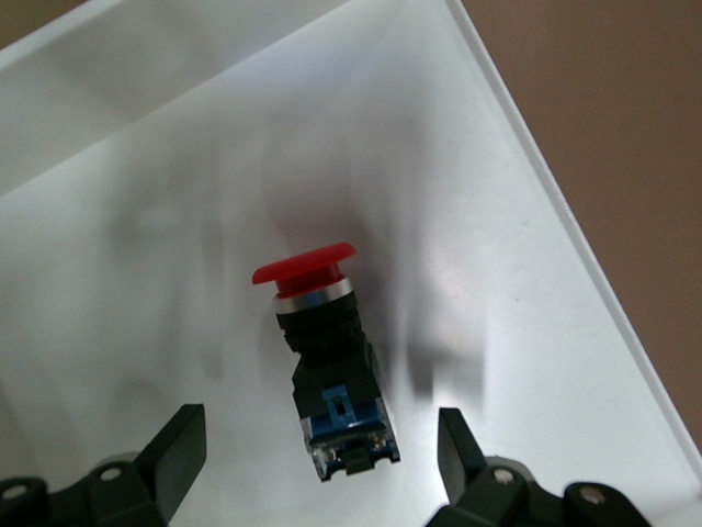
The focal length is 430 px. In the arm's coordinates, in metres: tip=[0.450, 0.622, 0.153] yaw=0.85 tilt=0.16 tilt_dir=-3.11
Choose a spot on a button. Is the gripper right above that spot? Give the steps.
Button: pixel (325, 357)
Going straight down, the gripper lands at: (325, 419)
Error right in the picture ≈ 0.002 m
Error up in the picture ≈ 0.027 m
Picture right, in the arm's axes = (cos(yaw), sin(yaw)) = (cos(0.85), sin(0.85)) = (0.660, 0.751)
Picture up, in the arm's axes = (-sin(yaw), cos(yaw)) = (-0.751, 0.660)
Move = error right · picture right + error up · picture up = 0.002 · (0.660, 0.751) + 0.027 · (-0.751, 0.660) = (-0.019, 0.019) m
Goal = tip + move = (0.450, 0.622) + (-0.019, 0.019) = (0.431, 0.641) m
Length of the move = √((-0.019)² + 0.019²) = 0.027 m
Lined up (within 0.02 m)? 0.027 ≥ 0.02, so no
